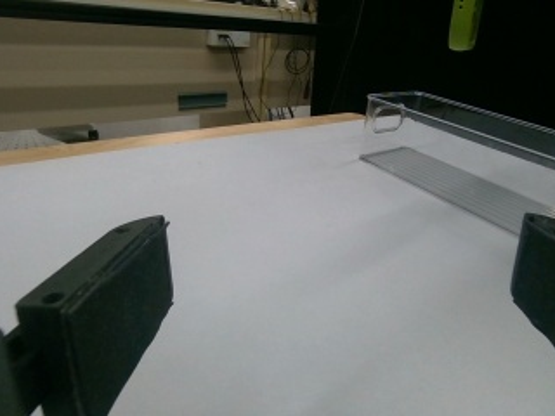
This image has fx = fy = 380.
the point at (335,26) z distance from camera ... 54.8 inches
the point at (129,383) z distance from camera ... 6.7 inches
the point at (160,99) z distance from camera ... 57.6 inches
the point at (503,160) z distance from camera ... 12.0 inches
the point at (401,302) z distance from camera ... 8.9 inches
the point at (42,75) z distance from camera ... 48.0 inches
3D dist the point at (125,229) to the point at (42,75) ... 54.8 inches
